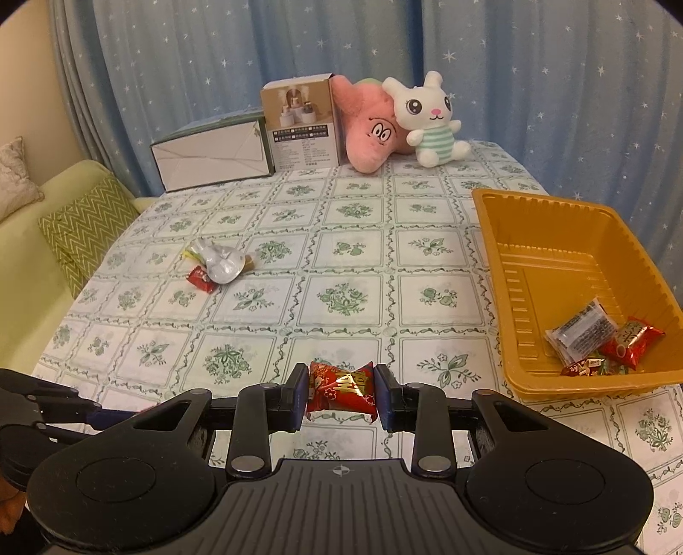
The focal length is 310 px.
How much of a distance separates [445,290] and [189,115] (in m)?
1.11

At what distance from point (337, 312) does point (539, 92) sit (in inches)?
31.06

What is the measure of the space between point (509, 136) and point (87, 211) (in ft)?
4.92

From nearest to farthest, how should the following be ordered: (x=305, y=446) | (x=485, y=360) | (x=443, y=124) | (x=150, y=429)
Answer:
(x=150, y=429) < (x=305, y=446) < (x=485, y=360) < (x=443, y=124)

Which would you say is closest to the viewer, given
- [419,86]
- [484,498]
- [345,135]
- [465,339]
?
[484,498]

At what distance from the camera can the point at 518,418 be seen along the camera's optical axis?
72 mm

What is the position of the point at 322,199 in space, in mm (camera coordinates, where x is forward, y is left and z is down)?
(508, 29, -158)

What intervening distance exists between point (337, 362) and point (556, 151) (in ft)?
2.77

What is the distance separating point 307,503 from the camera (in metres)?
0.05

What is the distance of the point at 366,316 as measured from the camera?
31.9 cm

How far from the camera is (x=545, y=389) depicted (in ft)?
0.55

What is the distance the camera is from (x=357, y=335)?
0.30m

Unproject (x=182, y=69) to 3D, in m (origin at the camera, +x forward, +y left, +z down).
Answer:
(0.807, 0.548, -0.787)

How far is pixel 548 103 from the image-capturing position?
0.59 m

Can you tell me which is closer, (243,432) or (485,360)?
(243,432)

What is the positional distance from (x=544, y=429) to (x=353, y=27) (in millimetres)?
907

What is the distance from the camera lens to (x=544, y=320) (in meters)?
0.28

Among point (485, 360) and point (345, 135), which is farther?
point (345, 135)

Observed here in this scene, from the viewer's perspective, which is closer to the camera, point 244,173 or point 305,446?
point 305,446

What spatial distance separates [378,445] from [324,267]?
0.22m

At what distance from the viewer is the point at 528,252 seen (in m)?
0.36

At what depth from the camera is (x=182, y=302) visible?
1.210 ft

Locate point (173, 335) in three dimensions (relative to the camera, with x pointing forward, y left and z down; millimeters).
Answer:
(330, 191, 45)
